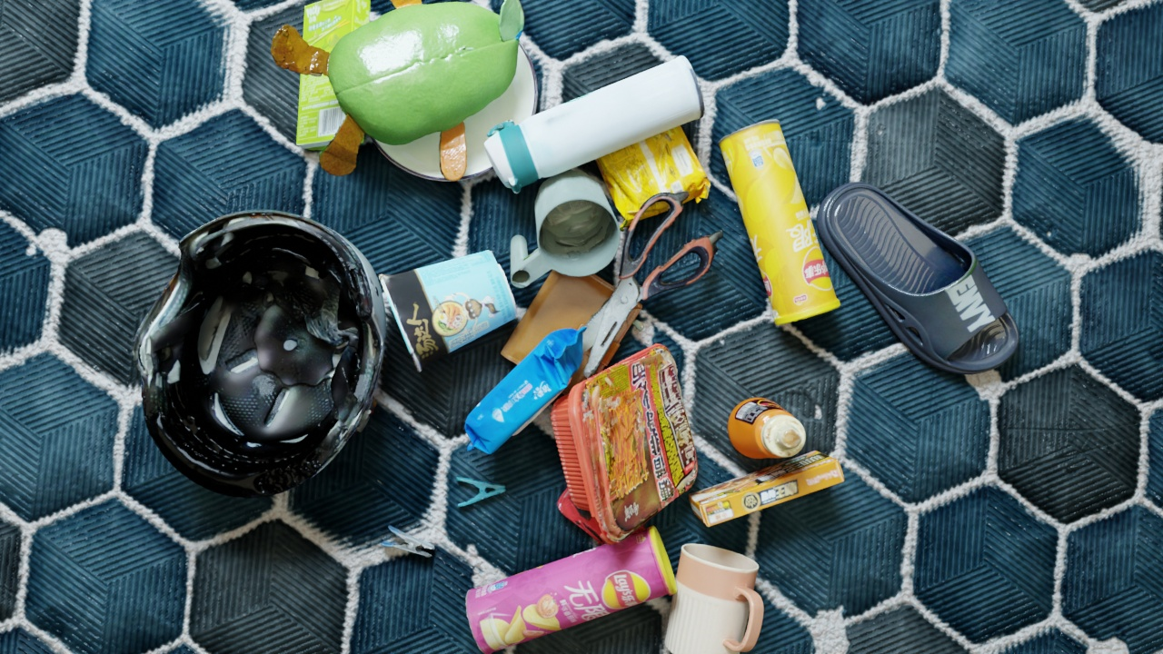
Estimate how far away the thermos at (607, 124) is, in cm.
86.3
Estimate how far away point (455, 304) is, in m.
0.821
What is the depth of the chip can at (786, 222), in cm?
90.4
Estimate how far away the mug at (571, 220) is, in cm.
87.2
